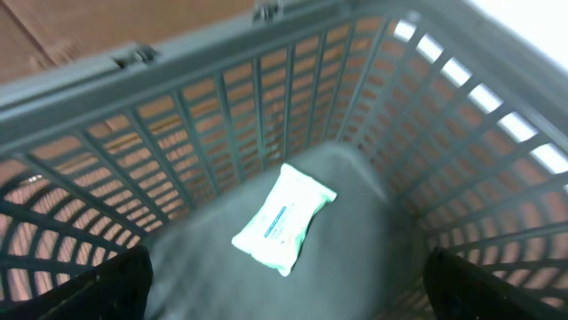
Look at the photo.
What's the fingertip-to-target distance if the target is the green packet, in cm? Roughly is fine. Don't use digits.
twenty-eight centimetres
